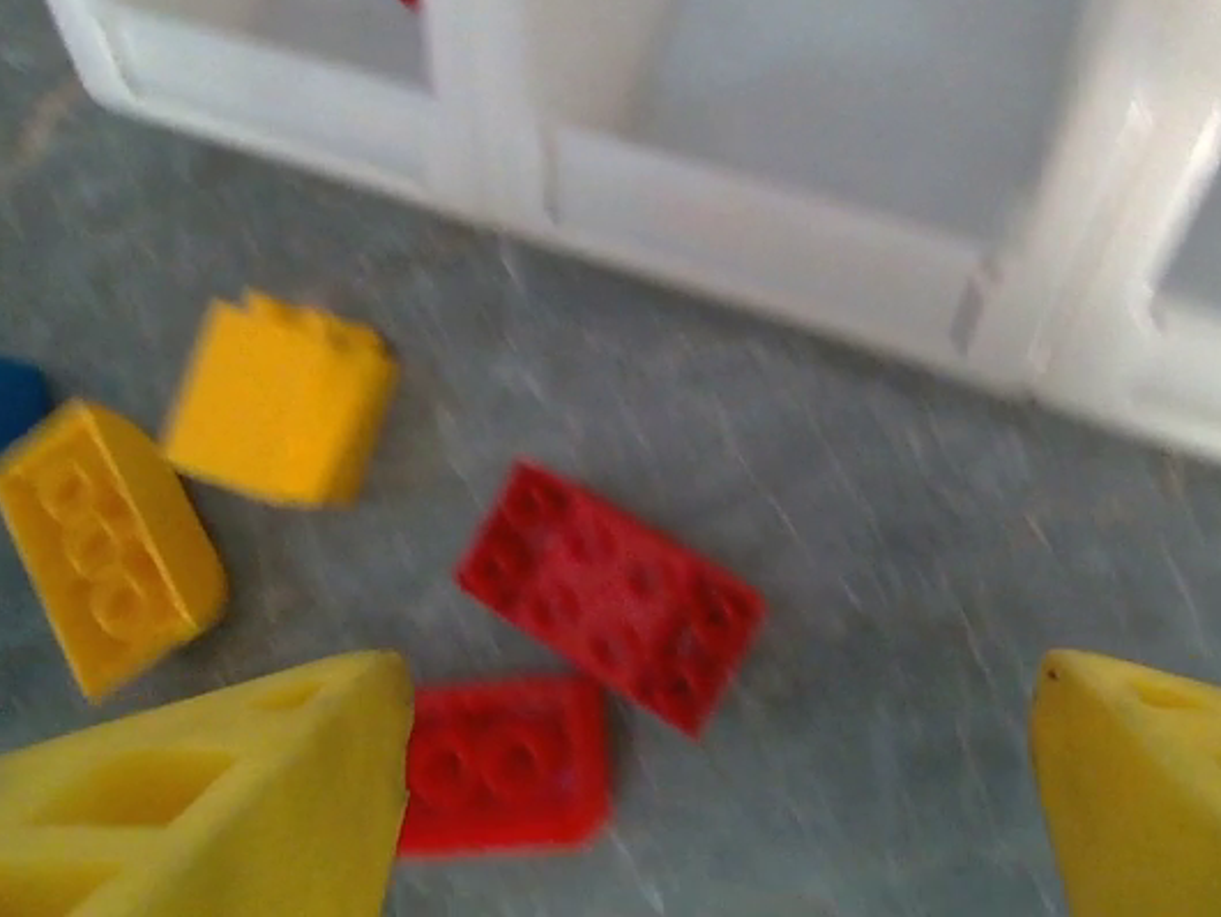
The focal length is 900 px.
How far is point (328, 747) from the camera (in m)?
0.075
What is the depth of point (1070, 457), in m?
0.199
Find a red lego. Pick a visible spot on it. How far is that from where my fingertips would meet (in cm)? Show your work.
Where the fingertips would meet: at (722, 695), depth: about 9.3 cm
Red lego: at (660, 623), depth: about 18.9 cm
Ahead = object depth - fingertip depth = 18.9 - 9.3 = 9.6 cm
Right of the fingertips: about -1.3 cm
Down from the fingertips: about 2.1 cm
Total distance = sqrt(ahead^2 + right^2 + down^2) = sqrt(9.6^2 + (-1.3)^2 + 2.1^2) = 9.9 cm
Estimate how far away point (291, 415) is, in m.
0.201
